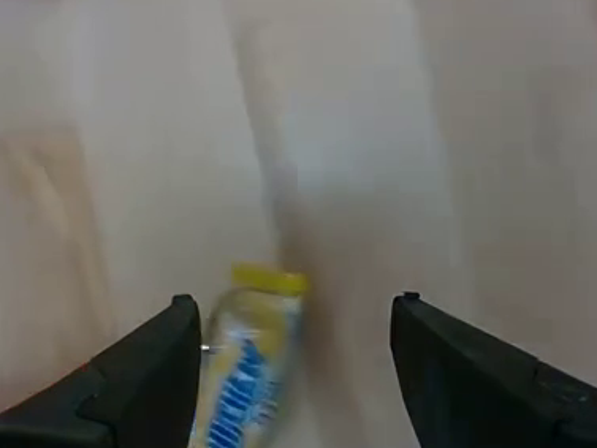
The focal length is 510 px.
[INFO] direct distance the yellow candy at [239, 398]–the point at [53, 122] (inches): 3.3
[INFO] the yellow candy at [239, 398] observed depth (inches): 4.6
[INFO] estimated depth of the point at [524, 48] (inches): 5.2
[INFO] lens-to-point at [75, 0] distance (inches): 5.0
